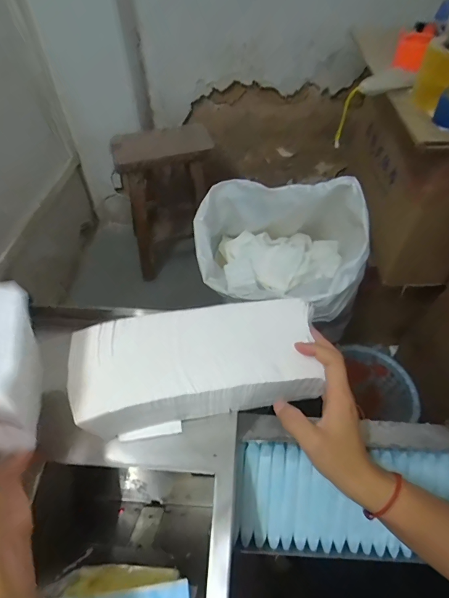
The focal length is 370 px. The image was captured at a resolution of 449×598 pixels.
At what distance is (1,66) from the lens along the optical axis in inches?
46.16

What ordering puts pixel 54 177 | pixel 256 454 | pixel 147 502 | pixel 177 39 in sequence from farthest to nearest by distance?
pixel 54 177 > pixel 177 39 > pixel 147 502 > pixel 256 454

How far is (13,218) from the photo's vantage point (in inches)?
59.12

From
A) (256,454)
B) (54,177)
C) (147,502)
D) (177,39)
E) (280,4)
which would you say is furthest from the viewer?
(54,177)

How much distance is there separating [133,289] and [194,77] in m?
0.97

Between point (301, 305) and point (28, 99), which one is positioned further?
point (28, 99)

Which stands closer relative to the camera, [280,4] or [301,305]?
[301,305]

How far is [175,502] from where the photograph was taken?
19.96 inches

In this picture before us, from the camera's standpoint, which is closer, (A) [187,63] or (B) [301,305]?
(B) [301,305]

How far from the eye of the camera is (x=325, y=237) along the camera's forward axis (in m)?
1.00

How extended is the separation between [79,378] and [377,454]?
1.074 ft

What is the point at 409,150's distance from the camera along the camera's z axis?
2.362 feet

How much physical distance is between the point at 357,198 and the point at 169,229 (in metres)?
1.23

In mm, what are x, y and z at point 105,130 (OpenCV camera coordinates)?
(-480, -679, 1482)

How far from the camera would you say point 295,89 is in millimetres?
1375

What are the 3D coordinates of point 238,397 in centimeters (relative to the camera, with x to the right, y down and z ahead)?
(1.5, 10.2, 38.1)

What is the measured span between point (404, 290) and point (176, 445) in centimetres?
83.5

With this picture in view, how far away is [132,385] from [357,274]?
1.569 feet

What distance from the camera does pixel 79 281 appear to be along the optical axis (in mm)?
1641

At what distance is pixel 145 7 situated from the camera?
3.880ft

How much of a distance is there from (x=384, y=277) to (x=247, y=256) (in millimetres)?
400

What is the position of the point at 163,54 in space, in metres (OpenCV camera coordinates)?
(-0.214, -0.852, 1.283)

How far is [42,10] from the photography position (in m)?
1.20
